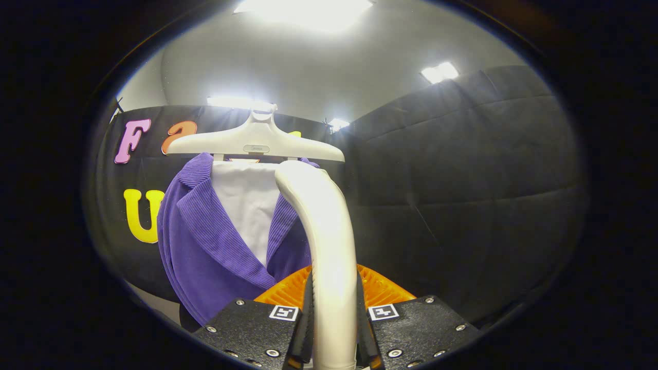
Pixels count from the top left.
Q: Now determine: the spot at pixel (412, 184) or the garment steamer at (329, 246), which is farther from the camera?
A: The spot at pixel (412, 184)
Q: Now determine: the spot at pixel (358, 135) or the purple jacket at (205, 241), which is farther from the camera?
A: The spot at pixel (358, 135)
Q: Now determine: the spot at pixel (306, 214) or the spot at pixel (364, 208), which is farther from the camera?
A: The spot at pixel (364, 208)
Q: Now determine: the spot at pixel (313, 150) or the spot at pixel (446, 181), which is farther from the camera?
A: The spot at pixel (446, 181)
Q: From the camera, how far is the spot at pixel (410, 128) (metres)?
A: 0.603 m
